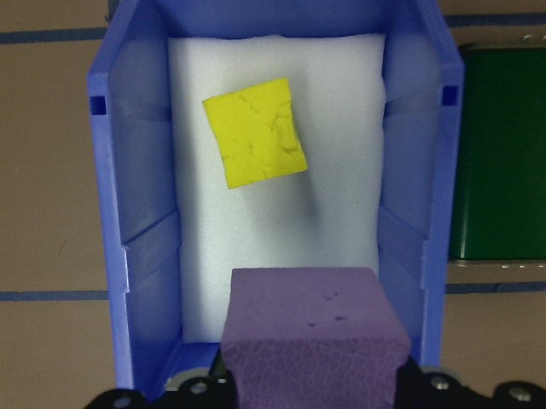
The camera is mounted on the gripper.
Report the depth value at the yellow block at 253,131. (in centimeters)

25.7 centimeters

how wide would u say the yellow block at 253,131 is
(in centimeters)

5.1 centimeters

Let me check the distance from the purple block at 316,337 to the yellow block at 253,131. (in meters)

0.168 meters

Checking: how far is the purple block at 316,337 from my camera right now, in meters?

0.114 meters

